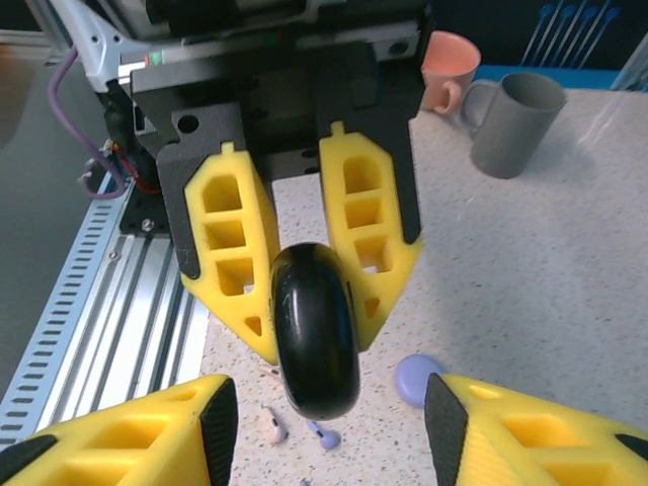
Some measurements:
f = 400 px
> Check whether the pale earbud seen at x=271, y=426 lies right of the TCP.
[1] Yes
[2] No
[2]
> Before approaching the glossy black round charging case seen at x=316, y=344, how far must I move horizontally and vertically to be lined up?
0.3 centimetres to the left, 1.2 centimetres up
> For the gripper to line up with the lavender earbud seen at x=325, y=437, what vertical move in the gripper's frame is needed?
[1] 23.1 centimetres up
[2] 23.1 centimetres down
[2]
